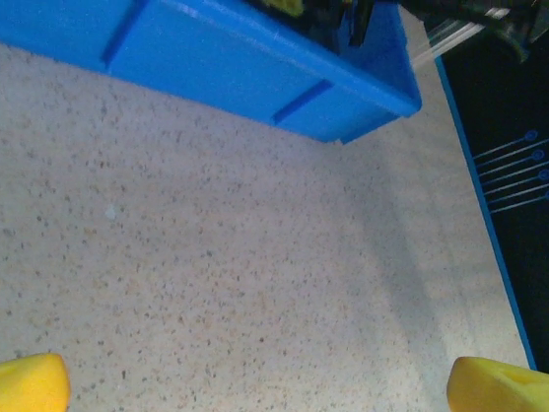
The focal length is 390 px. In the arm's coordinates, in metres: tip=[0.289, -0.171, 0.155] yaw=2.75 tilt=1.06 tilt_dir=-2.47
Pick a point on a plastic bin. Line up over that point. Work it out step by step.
Plastic bin: at (217, 53)
Going straight down, the gripper lands at: (74, 383)
Error right in the image ≈ 0.032 m
Error up in the image ≈ 0.195 m
Image right, in the arm's axes = (cos(yaw), sin(yaw)) = (cos(2.75), sin(2.75)) = (-0.924, 0.382)
Image up, in the arm's axes = (-sin(yaw), cos(yaw)) = (-0.382, -0.924)
Move = error right · image right + error up · image up = 0.032 · (-0.924, 0.382) + 0.195 · (-0.382, -0.924) = (-0.104, -0.168) m
Target = tip + move = (0.289, -0.171) + (-0.104, -0.168) = (0.185, -0.339) m
Distance to move = √((-0.104)² + (-0.168)²) = 0.198 m
Lined up before moving (within 0.02 m)? 0.198 ≥ 0.02, so no
